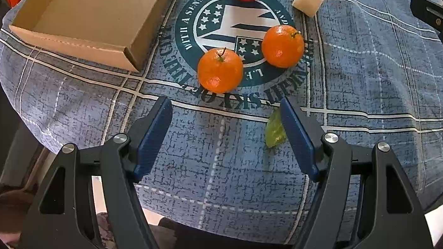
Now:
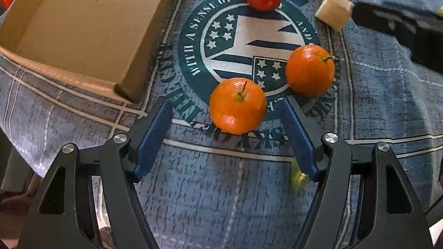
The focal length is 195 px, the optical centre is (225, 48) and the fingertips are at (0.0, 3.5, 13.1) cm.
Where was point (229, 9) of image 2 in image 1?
[218, 0]
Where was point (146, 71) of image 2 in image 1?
[148, 46]
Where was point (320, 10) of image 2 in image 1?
[295, 0]
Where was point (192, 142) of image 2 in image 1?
[183, 101]
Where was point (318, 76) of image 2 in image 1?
[288, 50]
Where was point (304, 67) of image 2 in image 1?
[276, 43]
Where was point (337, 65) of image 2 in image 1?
[310, 46]
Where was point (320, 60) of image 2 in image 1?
[289, 36]
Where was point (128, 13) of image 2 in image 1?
[133, 3]
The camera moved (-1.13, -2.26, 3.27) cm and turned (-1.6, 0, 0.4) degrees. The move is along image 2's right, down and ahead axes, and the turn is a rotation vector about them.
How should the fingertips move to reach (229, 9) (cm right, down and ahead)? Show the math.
Same point in image 1: (218, 0)
Lens distortion: small
Without the rotation = (218, 0) rotated by (1.6, 0, -0.4) degrees = (218, -6)
Disparity in y = -6 - 9 = -15 px
Pixels from centre = -6 - 48 = -54 px
Depth = (focal length · move down - pixels from centre · move ahead) / disparity = (195 · (-2.26) - (-54) · 3.27) / (-15) = (-440.7 - (-176.58)) / (-15) = -264.12 / (-15) = 17.6 cm
Right of the camera = (x - centre x) · depth / focal length = (229 - 225) · 17.6 / 195 = 0.4 cm
Down from the camera = (y - centre y) · depth / focal length = (9 - 48) · 17.6 / 195 = -3.5 cm
Offset = (right, down, depth) - fingertips = (0.4, -3.5, 17.6) - (0.0, 3.5, 13.1) = (0.4, -7.0, 4.5) cm
If I closed now, would that point be between the fingertips? no
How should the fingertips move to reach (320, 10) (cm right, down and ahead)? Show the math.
Same point in image 1: (295, 0)
Lens distortion: too large to triangulate
Estimated depth ≈ 15.6 cm
Right of the camera ≈ 8.4 cm
Down from the camera ≈ -3.3 cm
Offset = (right, down, depth) - fingertips = (8.4, -3.3, 15.6) - (0.0, 3.5, 13.1) = (8.4, -6.8, 2.5) cm
If I closed now, would that point be between the fingertips? no
